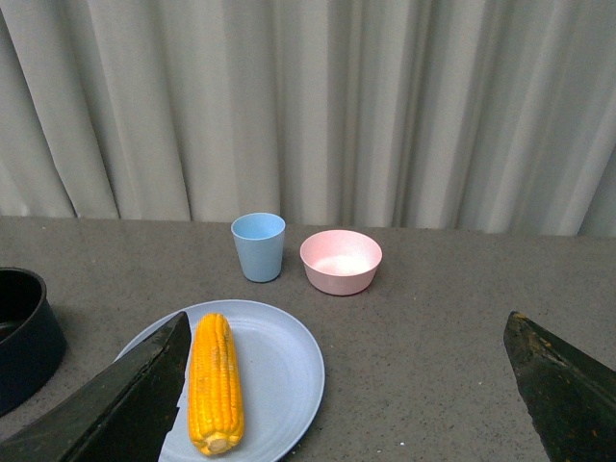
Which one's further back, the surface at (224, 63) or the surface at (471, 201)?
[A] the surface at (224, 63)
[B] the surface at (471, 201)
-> [B] the surface at (471, 201)
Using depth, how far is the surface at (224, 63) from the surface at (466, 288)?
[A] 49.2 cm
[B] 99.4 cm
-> [A] 49.2 cm
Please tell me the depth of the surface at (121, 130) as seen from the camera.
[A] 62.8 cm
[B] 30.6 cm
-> [A] 62.8 cm
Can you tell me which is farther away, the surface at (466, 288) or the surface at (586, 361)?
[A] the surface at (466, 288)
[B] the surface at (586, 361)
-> [A] the surface at (466, 288)
